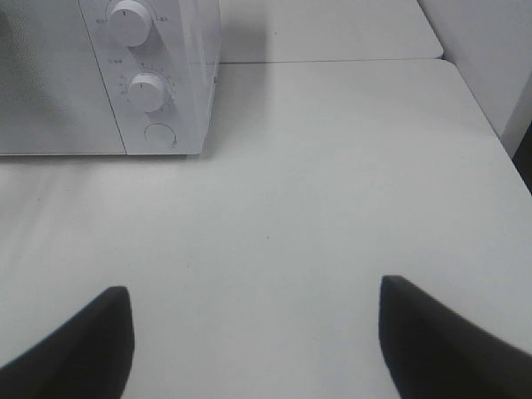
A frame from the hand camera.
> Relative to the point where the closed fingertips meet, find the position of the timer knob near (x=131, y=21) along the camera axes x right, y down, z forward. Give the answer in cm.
(-10.6, -18.7, 27.6)
